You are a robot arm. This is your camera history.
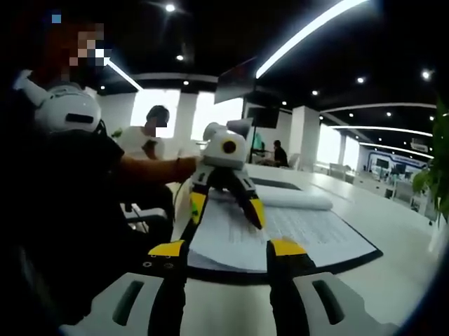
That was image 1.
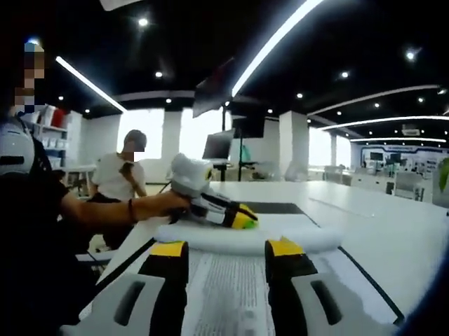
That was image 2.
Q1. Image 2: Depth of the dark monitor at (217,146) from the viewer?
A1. That's 43.1 inches.

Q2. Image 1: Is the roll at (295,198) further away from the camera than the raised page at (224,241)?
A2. Yep

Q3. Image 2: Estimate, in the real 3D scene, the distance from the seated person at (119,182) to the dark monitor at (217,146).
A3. approx 32.2 inches

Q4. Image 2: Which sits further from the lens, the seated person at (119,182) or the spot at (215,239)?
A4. The more distant is the seated person at (119,182).

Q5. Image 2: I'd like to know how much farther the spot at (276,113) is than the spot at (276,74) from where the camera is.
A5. About 80.6 inches further away.

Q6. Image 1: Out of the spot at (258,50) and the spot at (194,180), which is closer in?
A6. The spot at (194,180), it seems.

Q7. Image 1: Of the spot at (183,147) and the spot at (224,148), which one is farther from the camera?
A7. The spot at (183,147), by depth.

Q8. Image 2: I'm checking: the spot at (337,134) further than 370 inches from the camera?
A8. Nope

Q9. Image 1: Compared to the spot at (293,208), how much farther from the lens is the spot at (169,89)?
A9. The gap is 149.2 inches.

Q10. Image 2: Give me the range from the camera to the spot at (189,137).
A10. Looks like 178.8 inches.

